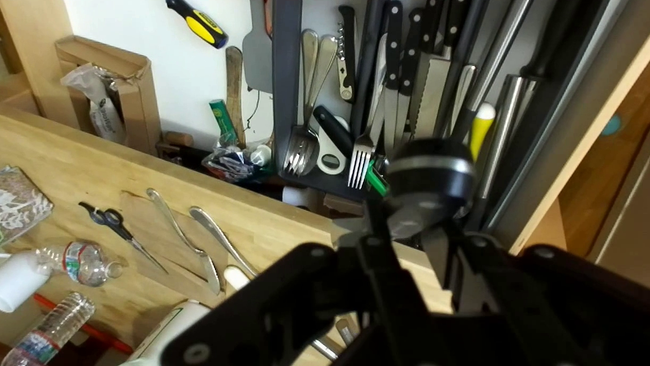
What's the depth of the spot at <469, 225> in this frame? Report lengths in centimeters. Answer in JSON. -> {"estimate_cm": 54.4}
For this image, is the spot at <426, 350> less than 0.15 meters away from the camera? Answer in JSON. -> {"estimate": true}
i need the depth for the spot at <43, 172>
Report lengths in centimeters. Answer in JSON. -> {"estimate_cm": 59.5}
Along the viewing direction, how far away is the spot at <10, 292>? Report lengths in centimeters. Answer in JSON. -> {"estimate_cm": 70.9}
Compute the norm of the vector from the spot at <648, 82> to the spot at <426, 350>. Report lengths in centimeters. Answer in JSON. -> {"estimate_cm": 129.1}
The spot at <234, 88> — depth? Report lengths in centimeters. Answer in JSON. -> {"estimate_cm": 61.6}
